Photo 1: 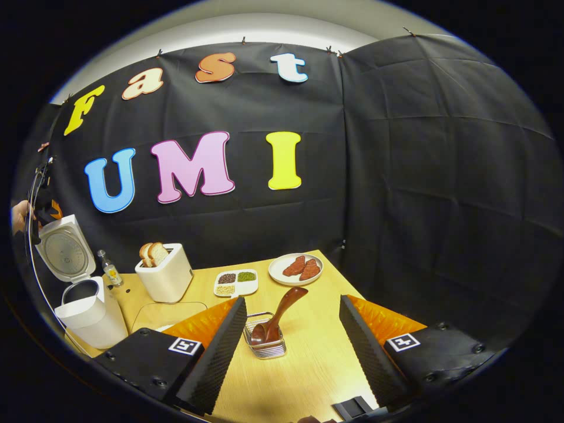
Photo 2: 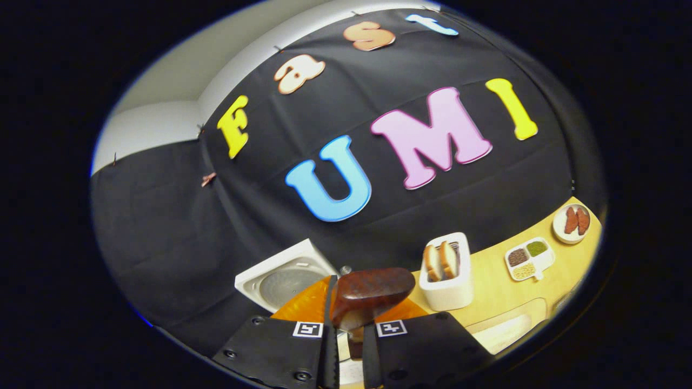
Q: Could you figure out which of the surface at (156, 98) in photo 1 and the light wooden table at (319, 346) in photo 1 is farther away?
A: surface at (156, 98) in photo 1
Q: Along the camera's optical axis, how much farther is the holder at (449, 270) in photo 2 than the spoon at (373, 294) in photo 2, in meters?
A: 0.241
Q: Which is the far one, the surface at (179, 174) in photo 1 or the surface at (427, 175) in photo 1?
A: surface at (179, 174) in photo 1
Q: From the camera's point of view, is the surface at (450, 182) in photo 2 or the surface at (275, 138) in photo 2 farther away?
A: surface at (275, 138) in photo 2
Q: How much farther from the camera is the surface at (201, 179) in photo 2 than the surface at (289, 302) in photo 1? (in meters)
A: 0.422
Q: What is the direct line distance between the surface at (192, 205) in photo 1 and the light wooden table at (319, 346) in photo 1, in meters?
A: 0.753
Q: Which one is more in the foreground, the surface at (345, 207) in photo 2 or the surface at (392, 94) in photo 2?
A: surface at (392, 94) in photo 2
